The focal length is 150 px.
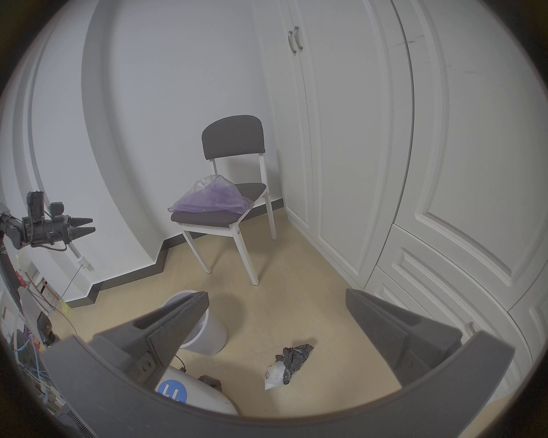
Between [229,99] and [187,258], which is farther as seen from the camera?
[187,258]

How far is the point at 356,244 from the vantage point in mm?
524

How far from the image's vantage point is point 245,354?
46.8 cm

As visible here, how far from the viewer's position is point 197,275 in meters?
0.852

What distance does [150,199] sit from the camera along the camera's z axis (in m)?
0.900

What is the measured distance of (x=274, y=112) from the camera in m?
0.739

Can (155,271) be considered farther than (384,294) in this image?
Yes

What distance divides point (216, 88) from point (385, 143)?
1067mm

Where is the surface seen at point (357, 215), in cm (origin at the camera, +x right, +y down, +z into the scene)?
(28.9, -1.5, 47.3)

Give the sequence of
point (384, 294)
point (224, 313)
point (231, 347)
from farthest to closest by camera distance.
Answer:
point (224, 313) → point (231, 347) → point (384, 294)

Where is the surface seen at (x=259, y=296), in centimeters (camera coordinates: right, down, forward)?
(-7.6, 39.2, 69.5)

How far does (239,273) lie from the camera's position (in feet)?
2.752

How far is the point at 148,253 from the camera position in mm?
816

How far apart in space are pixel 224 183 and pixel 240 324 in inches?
25.97

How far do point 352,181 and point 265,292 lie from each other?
643 mm

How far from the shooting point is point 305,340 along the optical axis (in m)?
0.490

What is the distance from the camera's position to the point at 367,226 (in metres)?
0.443

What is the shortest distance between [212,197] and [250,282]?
49.6 centimetres

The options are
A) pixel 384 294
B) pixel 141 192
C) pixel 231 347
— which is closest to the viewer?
pixel 384 294

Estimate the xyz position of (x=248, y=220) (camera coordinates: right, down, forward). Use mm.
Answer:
(-229, 7, 1304)

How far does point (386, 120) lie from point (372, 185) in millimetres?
180

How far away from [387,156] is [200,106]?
1.087 meters

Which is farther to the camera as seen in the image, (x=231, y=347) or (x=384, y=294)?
(x=231, y=347)
